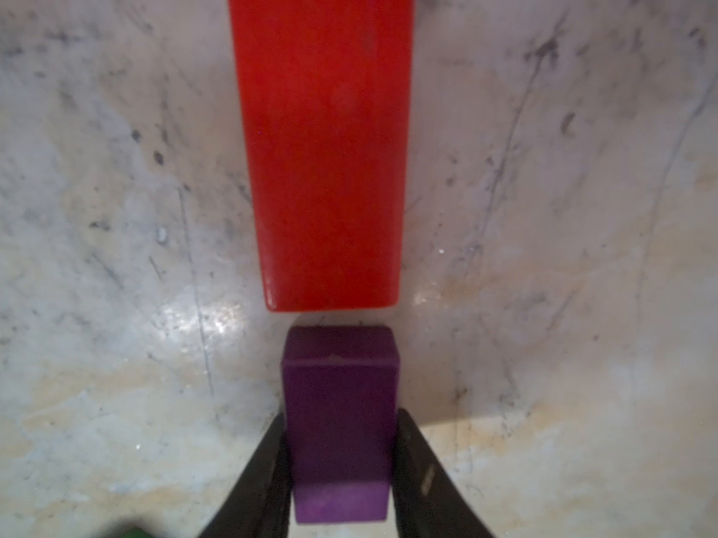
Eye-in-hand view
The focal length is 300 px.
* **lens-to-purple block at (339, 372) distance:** 78 millimeters
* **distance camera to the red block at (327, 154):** 57 millimeters
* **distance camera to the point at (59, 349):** 79 millimeters
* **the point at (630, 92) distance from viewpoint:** 73 millimeters
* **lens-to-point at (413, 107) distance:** 68 millimeters
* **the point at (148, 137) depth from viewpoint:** 63 millimeters
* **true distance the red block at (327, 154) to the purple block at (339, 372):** 50 millimeters
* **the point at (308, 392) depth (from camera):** 79 millimeters
